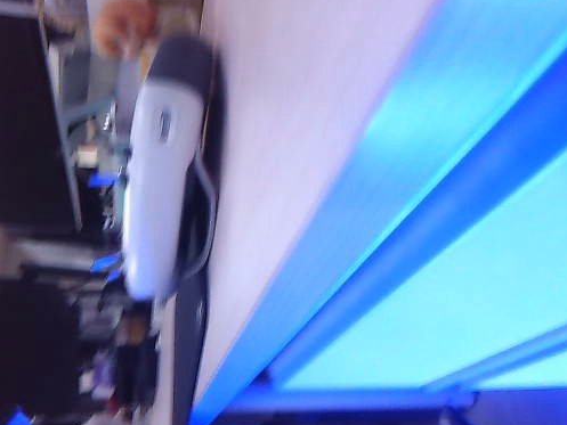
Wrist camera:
Find the real distance, not the image one, between point x=6, y=23 and point x=540, y=108. Answer in millimetres. -> 637 mm
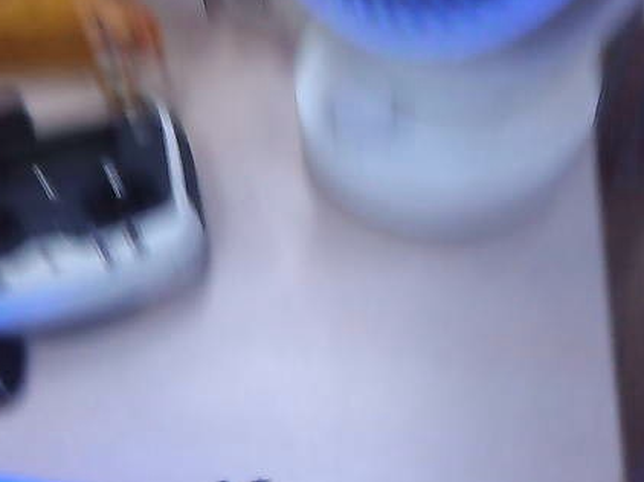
Find the real distance, not the image one, between point x=356, y=31 and point x=257, y=392. Answer in millimetres. -> 212 mm
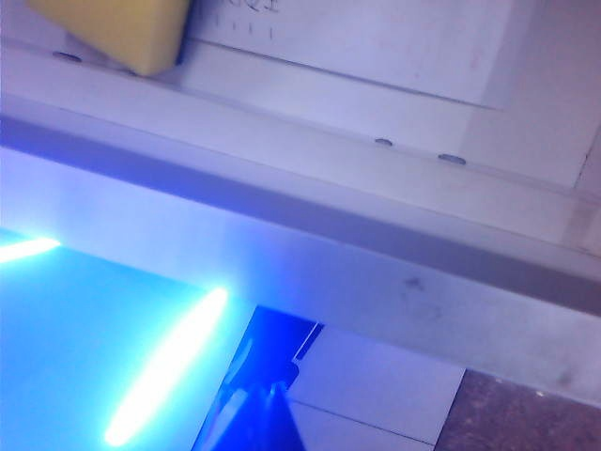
Find the real distance, not the image one, between point x=428, y=218 and point x=375, y=82. Answer in millimetres. -> 92 mm
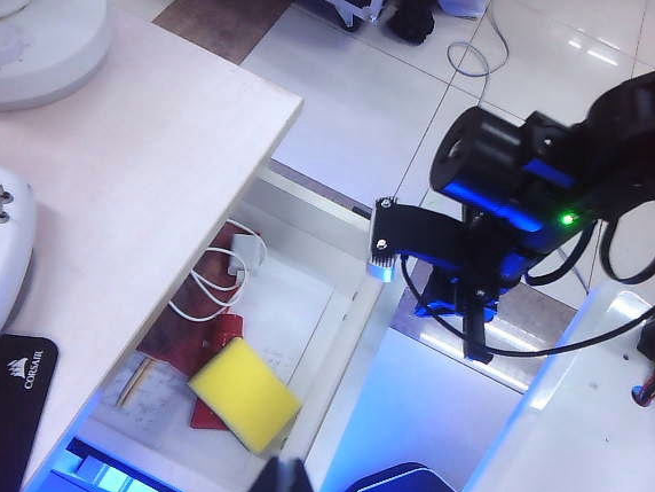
Find the real distance, not the image one, between point x=654, y=340 and point x=368, y=390. Answer in millimetres. -> 795 mm
